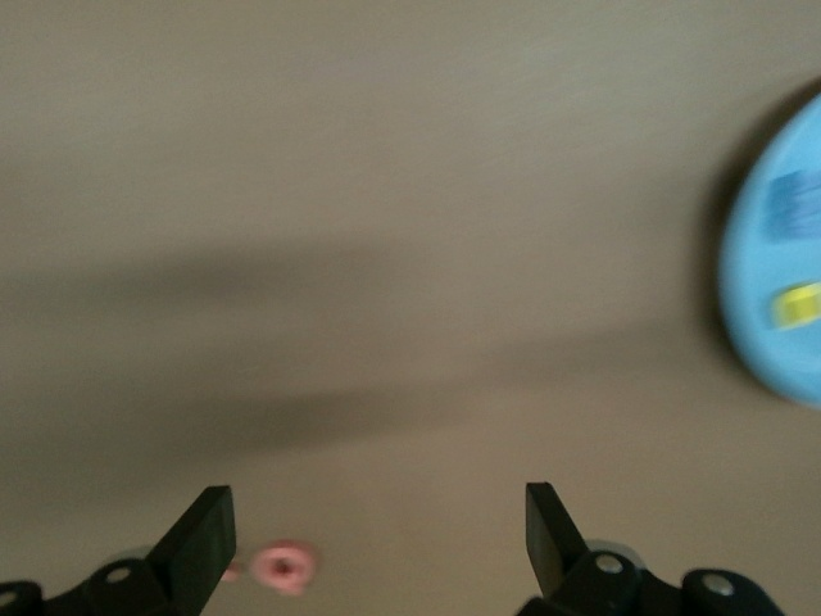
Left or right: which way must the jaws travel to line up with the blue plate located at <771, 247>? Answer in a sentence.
In the photo, the blue plate located at <771, 247> is found to the right of the gripper.
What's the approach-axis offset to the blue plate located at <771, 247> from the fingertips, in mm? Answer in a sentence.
Depth-wise, along the approach, the blue plate located at <771, 247> lies in front of the fingers by 124 millimeters.
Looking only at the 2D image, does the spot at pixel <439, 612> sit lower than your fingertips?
Yes.
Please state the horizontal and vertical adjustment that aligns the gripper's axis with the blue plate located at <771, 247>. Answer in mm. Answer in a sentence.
The alignment correction needed for the blue plate located at <771, 247> in the gripper frame is 215 millimeters to the right and 82 millimeters up.
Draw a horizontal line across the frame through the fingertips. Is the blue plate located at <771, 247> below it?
No.
